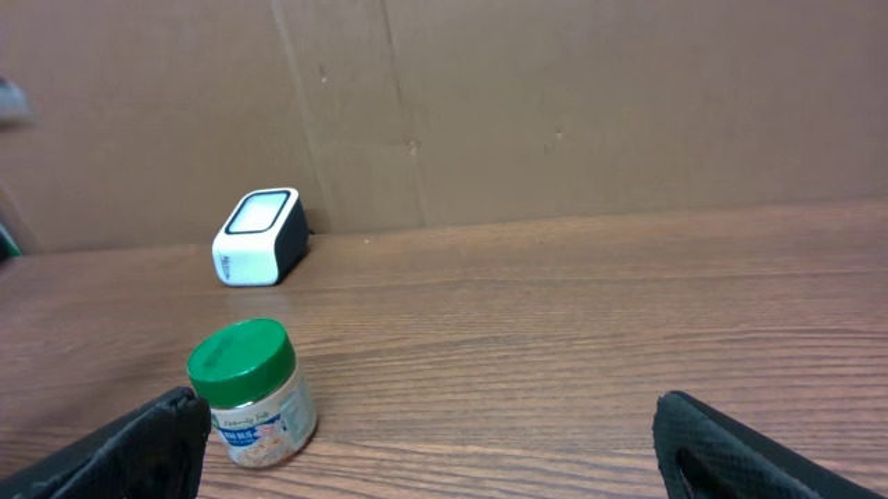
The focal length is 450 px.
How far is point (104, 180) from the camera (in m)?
0.750
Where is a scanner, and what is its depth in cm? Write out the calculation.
Location: (261, 237)
Opposite edges: (215, 237), (308, 237)
Size in the image = 308 − 215 = 93 px
Real size ≈ 11.7 cm
Depth = focal length × real size ÷ size in the image = 450 × 11.7 ÷ 93 = 56.6 cm
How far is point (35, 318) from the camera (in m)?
0.585
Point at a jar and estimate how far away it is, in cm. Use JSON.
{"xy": [250, 395], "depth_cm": 28.1}
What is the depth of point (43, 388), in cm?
44.0
